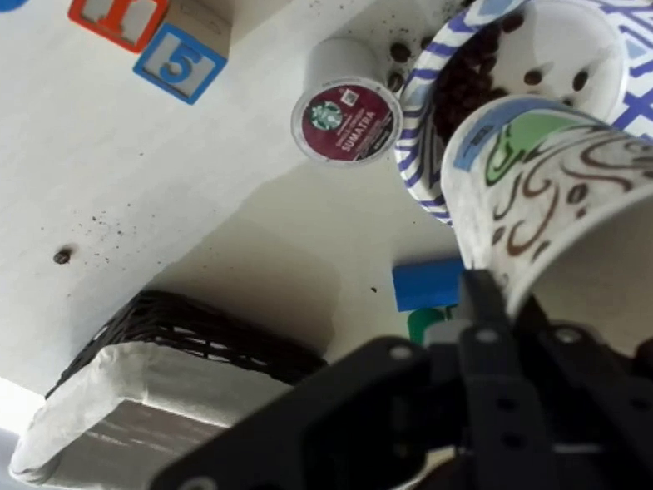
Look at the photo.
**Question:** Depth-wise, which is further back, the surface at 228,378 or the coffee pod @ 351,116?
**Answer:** the surface at 228,378

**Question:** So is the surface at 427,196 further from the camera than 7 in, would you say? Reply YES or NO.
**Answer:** YES

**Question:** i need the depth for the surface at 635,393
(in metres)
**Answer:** 0.097 m

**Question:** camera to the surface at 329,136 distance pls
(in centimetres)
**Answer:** 27.0 cm

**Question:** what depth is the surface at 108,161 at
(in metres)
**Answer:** 0.331 m

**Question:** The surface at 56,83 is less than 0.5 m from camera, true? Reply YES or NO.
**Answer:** YES

